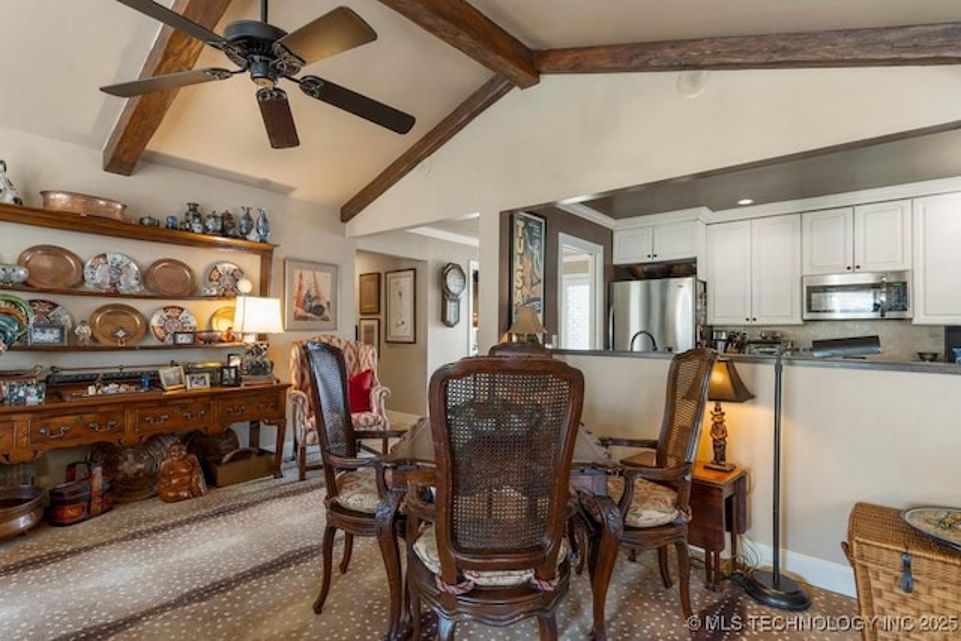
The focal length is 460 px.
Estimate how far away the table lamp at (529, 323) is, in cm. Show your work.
Edge pixels: (508, 331), (546, 331)
Actual span ≈ 28.0 cm
Span in the image = 546 - 508 = 38 px
Depth = focal length × actual span / span in the image = 460 × 28.0 / 38 = 338.9 cm
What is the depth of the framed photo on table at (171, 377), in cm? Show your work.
Edge pixels: (158, 377), (185, 377)
Actual span ≈ 20.2 cm
Span in the image = 185 - 158 = 27 px
Depth = focal length × actual span / span in the image = 460 × 20.2 / 27 = 344.1 cm
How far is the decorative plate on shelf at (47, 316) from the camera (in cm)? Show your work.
Edge pixels: (30, 311), (71, 317)
Actual span ≈ 29.3 cm
Span in the image = √((71 - 30)² + (317 - 311)²) = 41 px
Depth = focal length × actual span / span in the image = 460 × 29.3 / 41 = 328.7 cm
